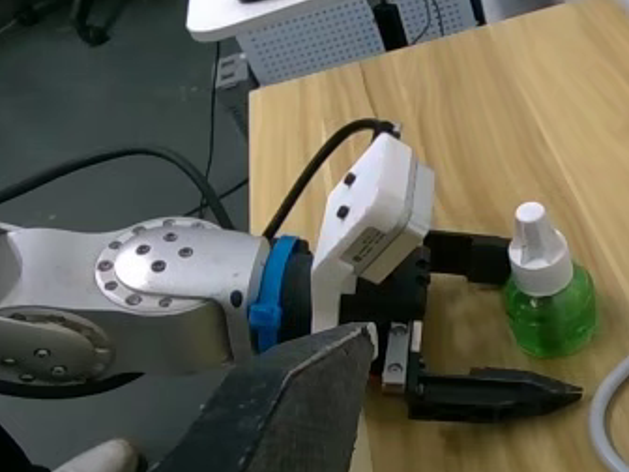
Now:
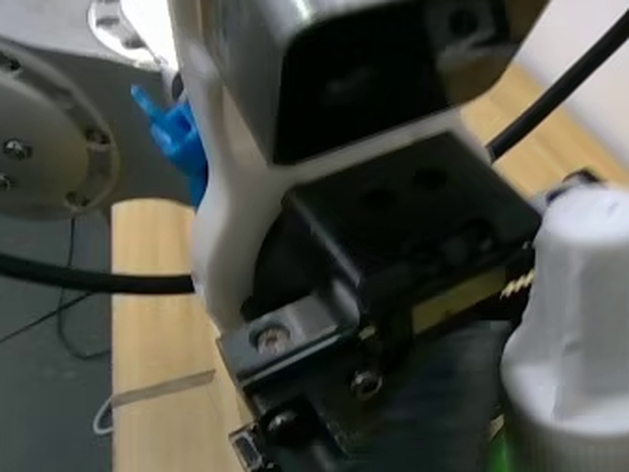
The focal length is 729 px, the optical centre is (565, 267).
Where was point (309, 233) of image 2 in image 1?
moved
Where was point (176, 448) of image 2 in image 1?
hidden
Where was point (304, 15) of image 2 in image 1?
moved
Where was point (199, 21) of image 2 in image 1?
moved
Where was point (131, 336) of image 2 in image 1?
hidden
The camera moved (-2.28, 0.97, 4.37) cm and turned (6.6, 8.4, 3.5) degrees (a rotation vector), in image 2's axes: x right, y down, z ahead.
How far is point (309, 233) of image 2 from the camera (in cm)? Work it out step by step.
Match in image 1: it moved, so can't triangulate
Depth by eye ≈ 12.6 cm
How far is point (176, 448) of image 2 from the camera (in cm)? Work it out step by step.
Match in image 1: hidden, so can't triangulate
Depth by eye ≈ 32.4 cm
